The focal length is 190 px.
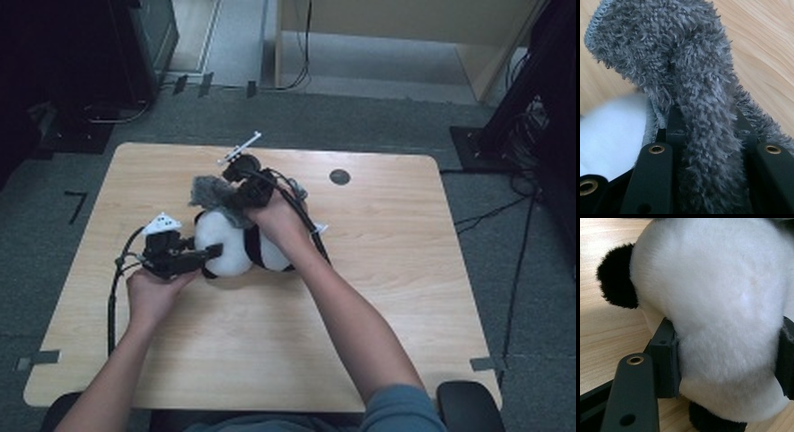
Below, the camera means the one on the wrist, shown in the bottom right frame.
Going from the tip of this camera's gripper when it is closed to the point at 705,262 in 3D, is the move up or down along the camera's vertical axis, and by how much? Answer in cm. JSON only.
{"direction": "up", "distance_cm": 3.2}

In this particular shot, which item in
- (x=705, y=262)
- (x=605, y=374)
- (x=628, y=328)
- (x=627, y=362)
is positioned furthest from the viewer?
(x=628, y=328)

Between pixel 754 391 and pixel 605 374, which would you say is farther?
pixel 605 374

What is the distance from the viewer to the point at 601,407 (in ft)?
0.229

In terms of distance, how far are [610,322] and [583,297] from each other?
0.116 feet

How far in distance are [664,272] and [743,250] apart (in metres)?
0.041

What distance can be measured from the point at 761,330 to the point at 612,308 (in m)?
0.138

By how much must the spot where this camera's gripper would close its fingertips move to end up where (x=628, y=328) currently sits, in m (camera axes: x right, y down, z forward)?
(-0.069, 0.001, 0.058)

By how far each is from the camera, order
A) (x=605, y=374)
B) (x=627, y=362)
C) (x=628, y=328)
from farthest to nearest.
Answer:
(x=628, y=328) > (x=605, y=374) > (x=627, y=362)

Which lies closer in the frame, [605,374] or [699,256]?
[699,256]

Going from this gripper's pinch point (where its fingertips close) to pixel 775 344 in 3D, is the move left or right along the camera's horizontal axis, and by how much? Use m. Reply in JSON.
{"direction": "right", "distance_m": 0.018}

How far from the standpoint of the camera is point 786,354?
0.075 metres

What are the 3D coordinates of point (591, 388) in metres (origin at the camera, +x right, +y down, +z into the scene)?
(-0.063, 0.042, 0.134)

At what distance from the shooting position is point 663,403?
0.455 ft

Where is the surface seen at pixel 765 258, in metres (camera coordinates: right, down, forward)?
(0.039, -0.033, 0.092)

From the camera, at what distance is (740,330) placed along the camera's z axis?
7.8cm

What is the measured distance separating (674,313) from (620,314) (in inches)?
4.01

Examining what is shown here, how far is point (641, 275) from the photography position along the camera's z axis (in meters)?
0.109

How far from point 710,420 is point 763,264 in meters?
0.091

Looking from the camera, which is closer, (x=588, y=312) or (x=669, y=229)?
(x=669, y=229)

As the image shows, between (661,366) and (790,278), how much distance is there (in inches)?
3.30

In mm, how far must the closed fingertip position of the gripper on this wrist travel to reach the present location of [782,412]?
101

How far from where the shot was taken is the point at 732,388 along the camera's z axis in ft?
0.269

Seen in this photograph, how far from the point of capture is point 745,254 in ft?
0.302

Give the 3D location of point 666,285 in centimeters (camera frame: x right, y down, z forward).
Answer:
(-1.0, -2.0, 10.1)

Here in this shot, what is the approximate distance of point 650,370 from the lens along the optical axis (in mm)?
68

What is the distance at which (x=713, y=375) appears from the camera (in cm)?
8.1
